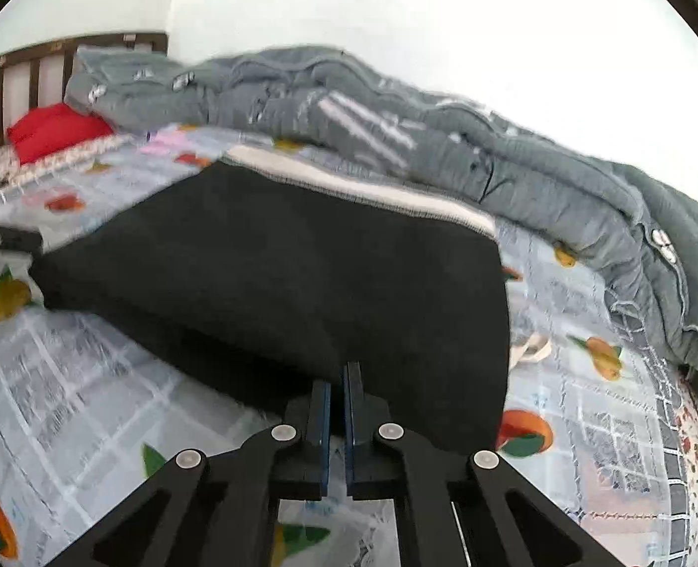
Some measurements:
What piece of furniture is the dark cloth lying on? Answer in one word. Bed
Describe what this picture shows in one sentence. A black gripper reaches toward a dark, folded garment with a pale waistband, which lies on a patterned bedsheet in front of a bunched-up grey quilt.
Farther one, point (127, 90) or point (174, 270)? point (127, 90)
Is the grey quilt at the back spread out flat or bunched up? Bunched up
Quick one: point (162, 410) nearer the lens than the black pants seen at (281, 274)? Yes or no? Yes
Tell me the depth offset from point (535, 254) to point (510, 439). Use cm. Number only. -24.3
